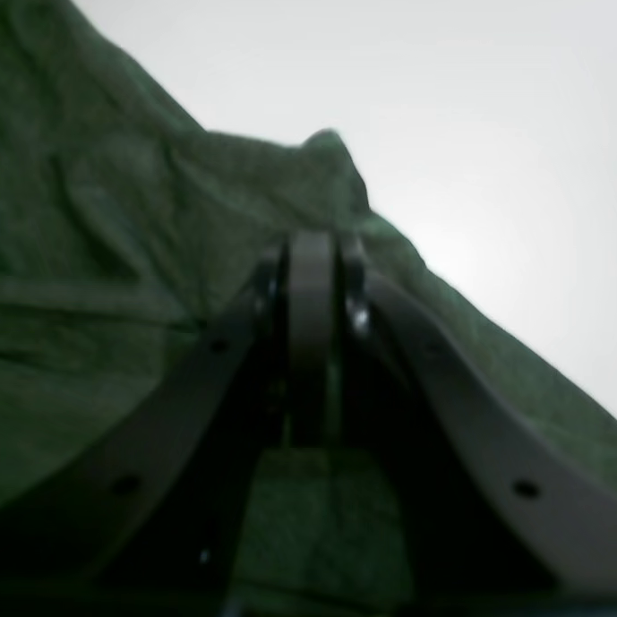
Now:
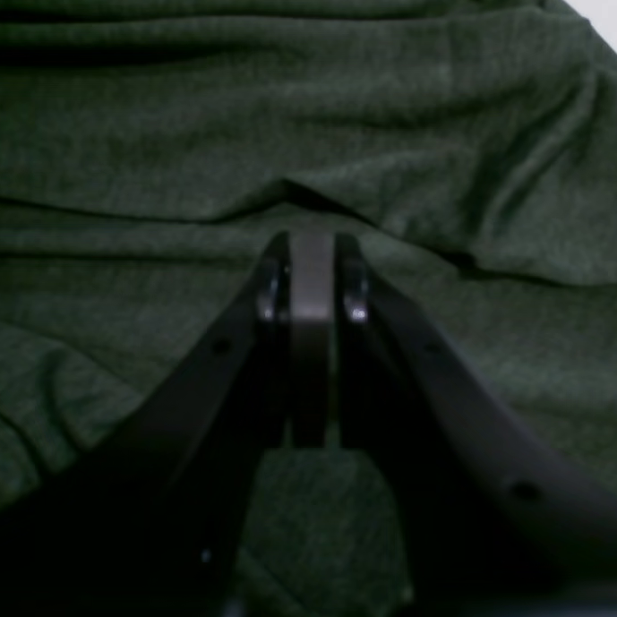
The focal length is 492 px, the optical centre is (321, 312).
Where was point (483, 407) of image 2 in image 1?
on the gripper
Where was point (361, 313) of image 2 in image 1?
on the gripper
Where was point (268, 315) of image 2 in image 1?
on the gripper
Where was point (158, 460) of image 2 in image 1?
on the gripper
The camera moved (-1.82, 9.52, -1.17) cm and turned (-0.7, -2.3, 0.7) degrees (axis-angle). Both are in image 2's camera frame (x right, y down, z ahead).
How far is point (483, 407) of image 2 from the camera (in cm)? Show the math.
Match in image 1: it moves with the camera, so can't triangulate
Depth by eye ≈ 6.9 cm
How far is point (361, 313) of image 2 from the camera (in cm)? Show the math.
Match in image 1: it moves with the camera, so can't triangulate
Depth by eye ≈ 9.2 cm
